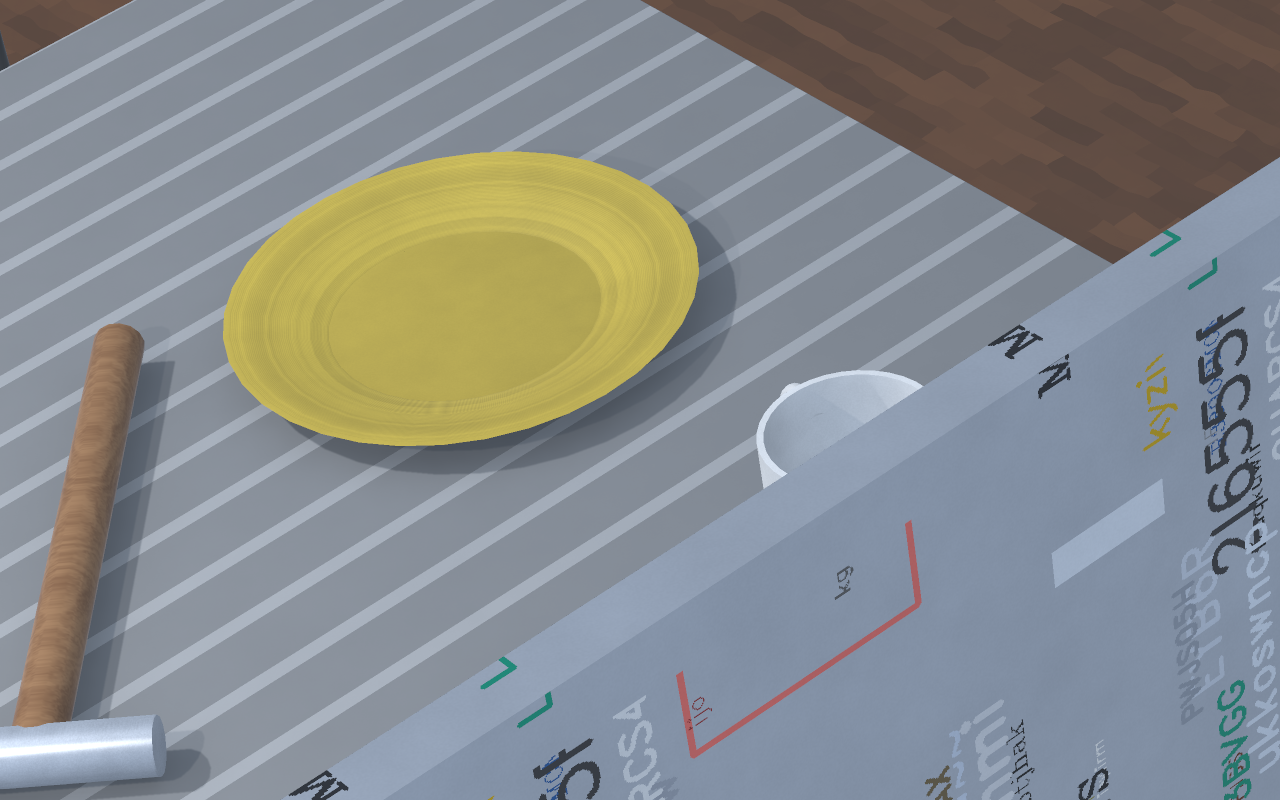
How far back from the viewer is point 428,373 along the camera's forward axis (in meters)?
2.048

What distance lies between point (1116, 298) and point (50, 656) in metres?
0.797

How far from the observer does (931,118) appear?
3429 mm

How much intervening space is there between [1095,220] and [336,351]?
1.323 m

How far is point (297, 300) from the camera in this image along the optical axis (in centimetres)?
209.8

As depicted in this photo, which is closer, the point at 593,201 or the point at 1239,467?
the point at 1239,467

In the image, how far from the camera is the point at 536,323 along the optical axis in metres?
2.067

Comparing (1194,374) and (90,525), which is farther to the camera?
(90,525)

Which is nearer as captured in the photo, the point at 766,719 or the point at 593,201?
the point at 766,719

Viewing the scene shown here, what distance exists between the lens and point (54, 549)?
76.79 inches

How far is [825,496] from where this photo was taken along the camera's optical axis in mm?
1160

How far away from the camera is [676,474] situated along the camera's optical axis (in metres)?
1.969

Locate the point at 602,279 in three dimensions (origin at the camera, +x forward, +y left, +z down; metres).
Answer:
(2.086, 0.018, -0.059)

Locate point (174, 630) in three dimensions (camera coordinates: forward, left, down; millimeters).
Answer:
(1931, 210, 104)

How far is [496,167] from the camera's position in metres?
2.155

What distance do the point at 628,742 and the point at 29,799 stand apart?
76.3 cm

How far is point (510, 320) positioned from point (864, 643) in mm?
896

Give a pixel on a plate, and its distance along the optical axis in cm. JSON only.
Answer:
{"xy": [460, 298], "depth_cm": 209.1}
